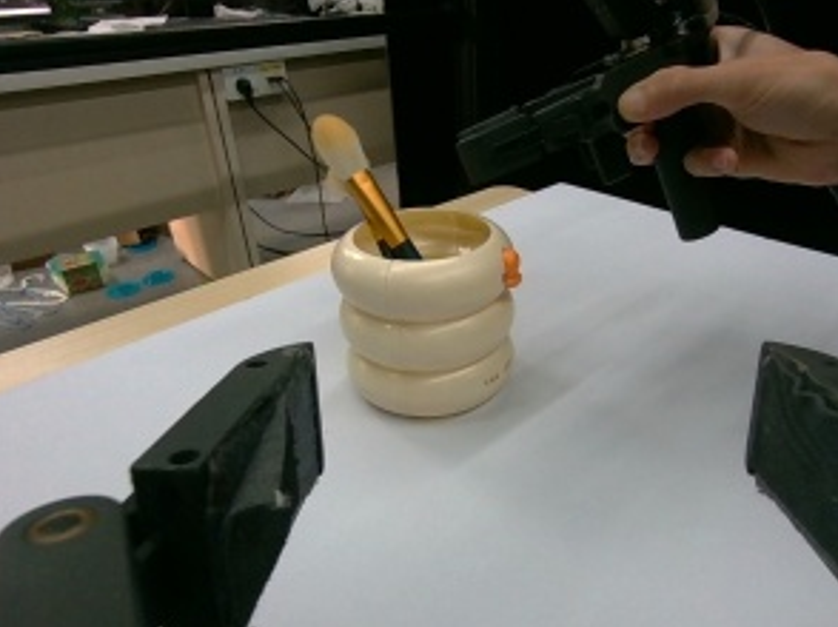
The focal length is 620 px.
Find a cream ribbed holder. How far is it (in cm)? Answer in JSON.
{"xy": [426, 309], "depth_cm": 31.9}
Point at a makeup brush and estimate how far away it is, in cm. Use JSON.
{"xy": [334, 135], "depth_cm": 33.3}
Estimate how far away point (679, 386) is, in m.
0.389
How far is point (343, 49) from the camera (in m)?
1.645
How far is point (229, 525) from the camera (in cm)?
6.9
